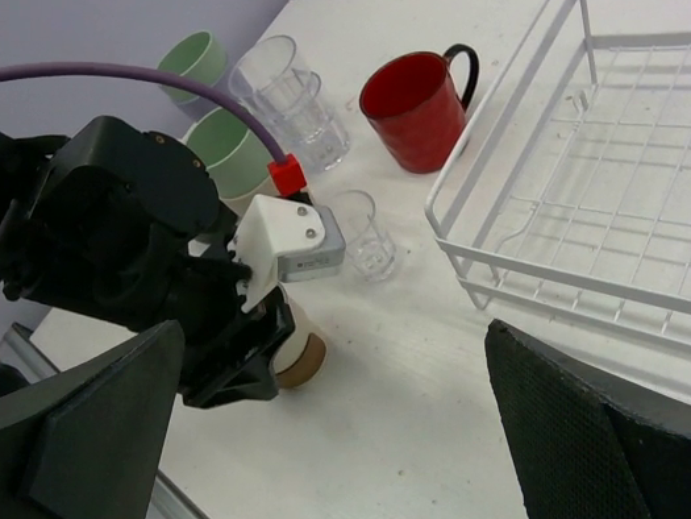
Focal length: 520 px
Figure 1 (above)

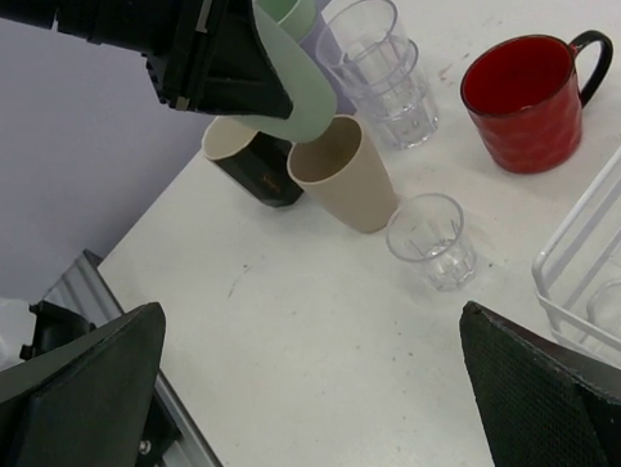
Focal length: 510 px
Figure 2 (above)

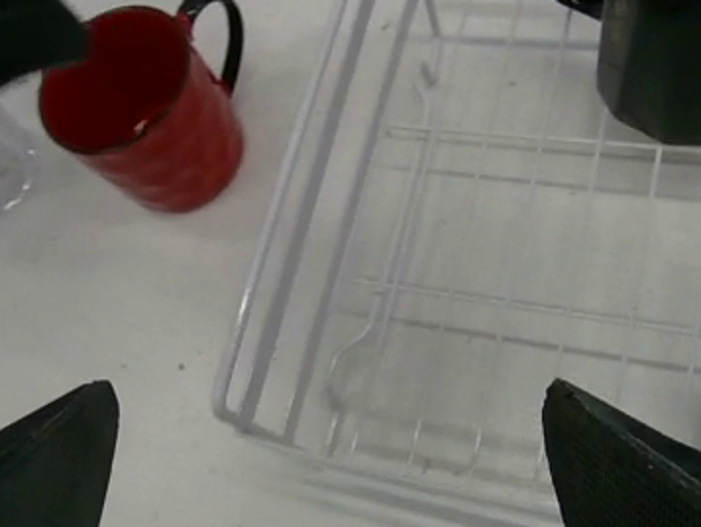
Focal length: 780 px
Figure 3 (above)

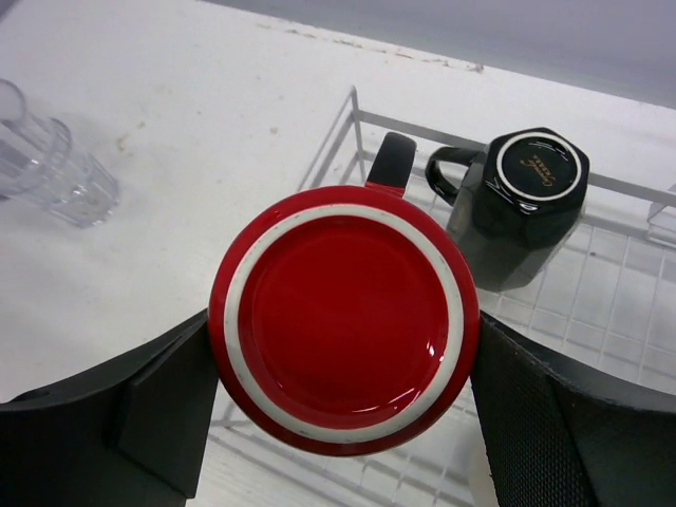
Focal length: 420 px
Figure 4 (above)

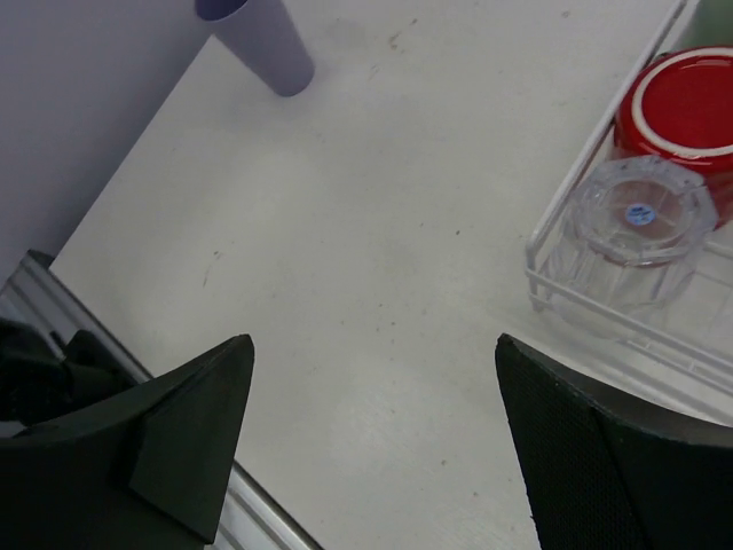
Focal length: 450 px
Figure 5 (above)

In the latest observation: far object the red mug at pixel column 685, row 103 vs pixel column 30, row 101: pixel column 30, row 101
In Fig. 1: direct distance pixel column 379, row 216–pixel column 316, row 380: 17.7 cm
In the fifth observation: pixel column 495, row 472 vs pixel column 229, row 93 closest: pixel column 495, row 472
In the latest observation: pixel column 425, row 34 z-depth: 49.7 cm
